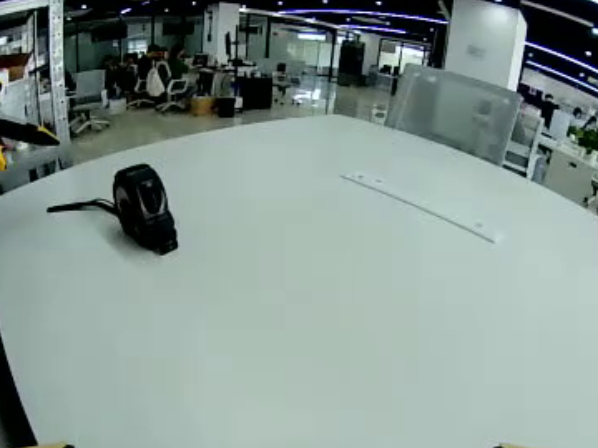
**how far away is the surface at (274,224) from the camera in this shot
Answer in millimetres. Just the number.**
458

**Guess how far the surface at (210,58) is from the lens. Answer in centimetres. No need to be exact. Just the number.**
543

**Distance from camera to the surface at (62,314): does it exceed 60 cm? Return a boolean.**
False

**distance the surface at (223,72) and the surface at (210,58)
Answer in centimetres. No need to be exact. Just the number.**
86

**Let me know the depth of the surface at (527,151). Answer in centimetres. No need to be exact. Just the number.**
240

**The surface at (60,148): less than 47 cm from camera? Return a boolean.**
False

